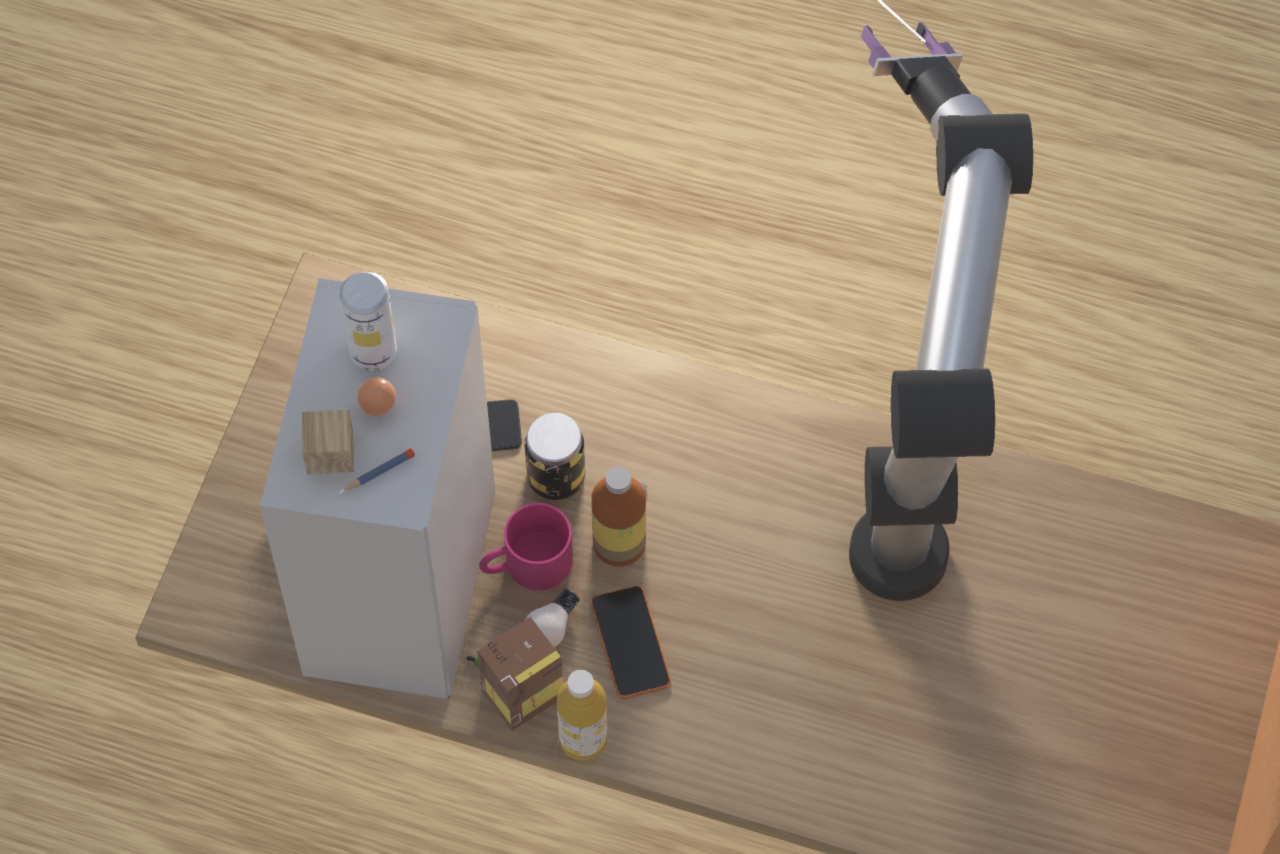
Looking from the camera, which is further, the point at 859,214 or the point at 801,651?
the point at 859,214

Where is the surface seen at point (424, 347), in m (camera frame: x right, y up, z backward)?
(-0.240, 0.089, -3.307)

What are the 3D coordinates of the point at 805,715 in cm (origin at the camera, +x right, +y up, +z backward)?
(20.1, -35.0, -360.1)

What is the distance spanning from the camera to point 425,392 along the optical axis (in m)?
3.280

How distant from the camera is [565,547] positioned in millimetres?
3622

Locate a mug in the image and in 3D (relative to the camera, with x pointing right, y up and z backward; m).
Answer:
(534, 547), at (-0.132, -0.151, -3.703)

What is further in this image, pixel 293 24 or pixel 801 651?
pixel 293 24

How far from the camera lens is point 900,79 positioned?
354.5 cm

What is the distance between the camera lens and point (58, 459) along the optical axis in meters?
4.644

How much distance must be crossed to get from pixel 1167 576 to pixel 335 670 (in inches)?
40.77

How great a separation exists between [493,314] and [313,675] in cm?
55.4

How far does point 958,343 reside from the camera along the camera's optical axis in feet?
10.509

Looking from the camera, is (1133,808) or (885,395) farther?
(885,395)

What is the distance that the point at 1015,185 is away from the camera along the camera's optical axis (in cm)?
343.9

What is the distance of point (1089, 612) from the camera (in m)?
3.665

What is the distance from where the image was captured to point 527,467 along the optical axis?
3.703 metres

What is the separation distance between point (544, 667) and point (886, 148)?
1685 mm

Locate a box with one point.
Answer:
(520,673)

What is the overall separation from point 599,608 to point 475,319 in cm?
49.4
